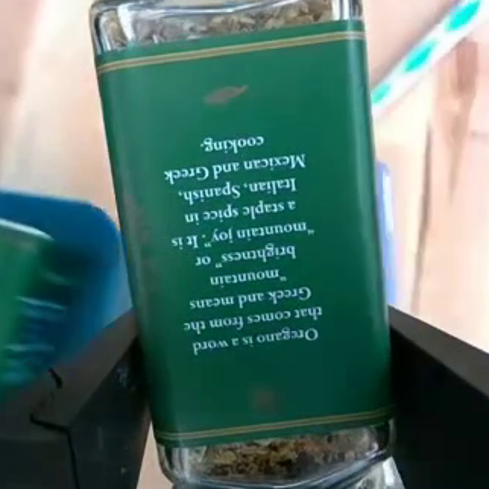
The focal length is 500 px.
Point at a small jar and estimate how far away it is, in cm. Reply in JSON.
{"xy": [233, 52], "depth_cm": 7.4}
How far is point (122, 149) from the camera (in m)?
0.078
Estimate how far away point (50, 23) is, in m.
0.278
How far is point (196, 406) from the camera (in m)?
0.082
